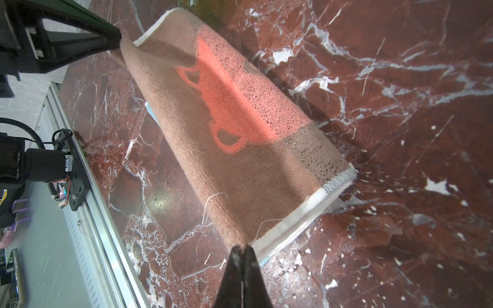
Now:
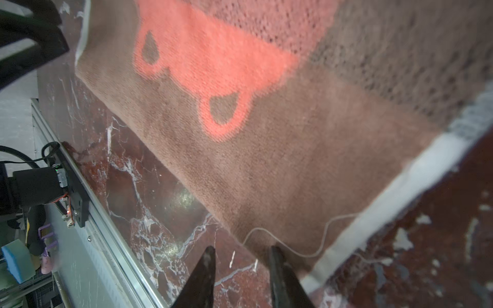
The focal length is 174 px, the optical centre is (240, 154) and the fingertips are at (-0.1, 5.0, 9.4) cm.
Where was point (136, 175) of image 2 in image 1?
[147, 182]
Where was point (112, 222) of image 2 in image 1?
[109, 213]
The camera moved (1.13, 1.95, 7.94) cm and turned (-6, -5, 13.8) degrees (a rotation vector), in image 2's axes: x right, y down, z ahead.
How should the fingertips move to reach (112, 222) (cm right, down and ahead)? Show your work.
Match in image 1: (109, 213)
Lens distortion: small
With the camera's turn undone = (109, 213) rotated by (6, 5, -13.8) degrees = (149, 216)
Shift in x = 149 − 112 = 37 px
Pixels from centre = 149 − 240 = -91 px
Depth = (focal length × move right − pixels from centre × move ahead) / shift = (174 × 1.13 − (-91) × 7.94) / 37 = (196.62 − (-722.54)) / 37 = 919.16 / 37 = 24.8 cm
Right of the camera ≈ -18.2 cm
Down from the camera ≈ 9.1 cm
Offset = (right, down, depth) − fingertips = (-18.2, 9.1, 24.8) − (-0.1, 5.0, 9.4) = (-18.1, 4.1, 15.4) cm
Is that point where the fingertips would close? no
